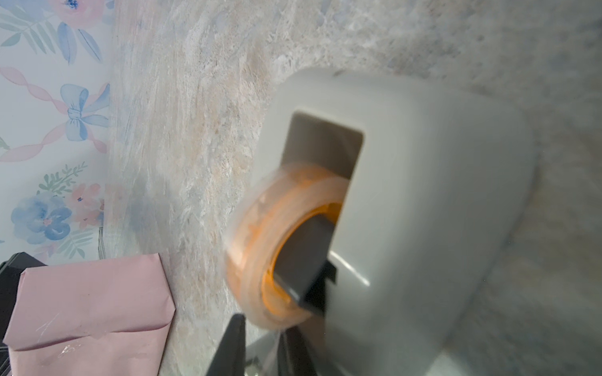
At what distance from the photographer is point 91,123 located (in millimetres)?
670

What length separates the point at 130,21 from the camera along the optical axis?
428 millimetres

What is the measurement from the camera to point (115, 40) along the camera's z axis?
55.4cm

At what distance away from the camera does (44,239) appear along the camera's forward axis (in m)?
0.690

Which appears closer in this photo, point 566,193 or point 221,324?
point 566,193

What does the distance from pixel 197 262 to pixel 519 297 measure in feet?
0.712

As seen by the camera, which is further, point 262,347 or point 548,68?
point 262,347

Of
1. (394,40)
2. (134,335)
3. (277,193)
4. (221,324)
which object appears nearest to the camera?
(277,193)

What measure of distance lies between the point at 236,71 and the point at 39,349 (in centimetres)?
27.3

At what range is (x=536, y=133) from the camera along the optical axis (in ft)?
0.256

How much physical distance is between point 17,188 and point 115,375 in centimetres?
66.1

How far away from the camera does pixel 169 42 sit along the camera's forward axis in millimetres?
281

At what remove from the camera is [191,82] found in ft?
0.781

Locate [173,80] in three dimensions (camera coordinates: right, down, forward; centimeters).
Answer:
(-13.9, -11.0, 27.2)

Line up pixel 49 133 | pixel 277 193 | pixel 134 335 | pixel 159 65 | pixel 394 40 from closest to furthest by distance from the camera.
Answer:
1. pixel 277 193
2. pixel 394 40
3. pixel 134 335
4. pixel 159 65
5. pixel 49 133

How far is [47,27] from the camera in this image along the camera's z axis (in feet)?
1.790

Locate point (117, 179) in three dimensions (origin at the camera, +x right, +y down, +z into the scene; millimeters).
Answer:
(-397, -18, 529)

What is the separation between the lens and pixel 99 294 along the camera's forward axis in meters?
0.251

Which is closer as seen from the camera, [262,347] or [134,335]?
[262,347]

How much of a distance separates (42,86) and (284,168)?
84.4 centimetres

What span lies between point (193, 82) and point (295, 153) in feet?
0.674

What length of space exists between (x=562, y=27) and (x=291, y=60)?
100 millimetres

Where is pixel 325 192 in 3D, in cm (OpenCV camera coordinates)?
(0.5, 0.1, 6.8)
